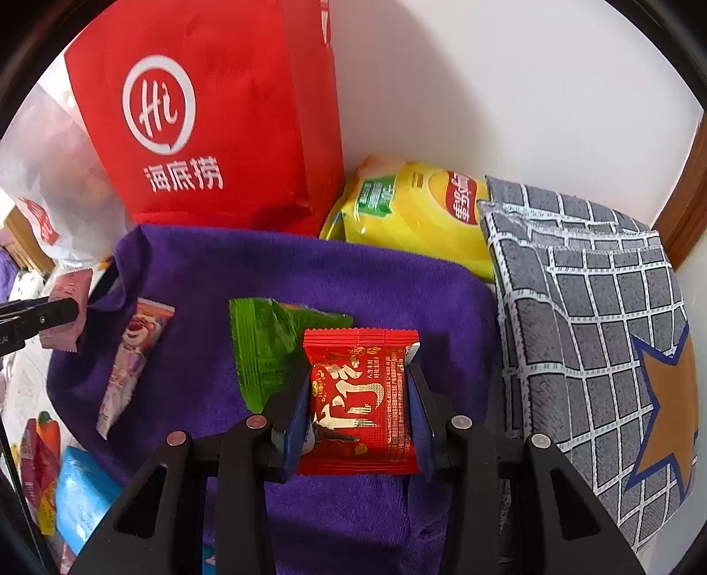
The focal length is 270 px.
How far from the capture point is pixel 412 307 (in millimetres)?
180

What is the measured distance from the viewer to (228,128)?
0.129 metres

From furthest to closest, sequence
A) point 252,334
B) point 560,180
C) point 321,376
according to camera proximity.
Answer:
point 560,180 → point 252,334 → point 321,376

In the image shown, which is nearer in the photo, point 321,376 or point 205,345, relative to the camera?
point 321,376

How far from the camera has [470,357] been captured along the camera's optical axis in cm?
14.2

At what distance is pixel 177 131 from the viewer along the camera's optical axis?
0.130m

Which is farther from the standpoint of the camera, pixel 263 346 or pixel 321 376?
pixel 263 346

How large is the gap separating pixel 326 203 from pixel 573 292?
0.212m

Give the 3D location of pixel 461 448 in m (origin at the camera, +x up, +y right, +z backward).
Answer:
(-0.043, 0.029, -0.066)

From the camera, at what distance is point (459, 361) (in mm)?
144

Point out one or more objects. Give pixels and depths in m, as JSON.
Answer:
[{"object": "red snack packet", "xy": [360, 398], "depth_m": 0.097}, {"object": "grey checked cloth", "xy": [592, 319], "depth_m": 0.155}, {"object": "green packet", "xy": [269, 349], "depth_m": 0.129}, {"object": "purple cloth", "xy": [309, 274], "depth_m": 0.199}, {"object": "yellow chip bag", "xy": [420, 212], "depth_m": 0.198}]

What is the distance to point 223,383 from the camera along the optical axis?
160mm

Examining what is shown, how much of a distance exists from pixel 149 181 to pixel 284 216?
140 mm

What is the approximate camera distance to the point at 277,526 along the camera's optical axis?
11.0 centimetres

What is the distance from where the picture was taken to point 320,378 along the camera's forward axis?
101 millimetres

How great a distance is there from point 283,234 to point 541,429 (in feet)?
0.667

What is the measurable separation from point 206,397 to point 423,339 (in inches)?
5.89

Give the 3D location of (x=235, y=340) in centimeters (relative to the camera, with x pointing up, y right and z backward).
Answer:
(-2.0, -5.9, -12.0)
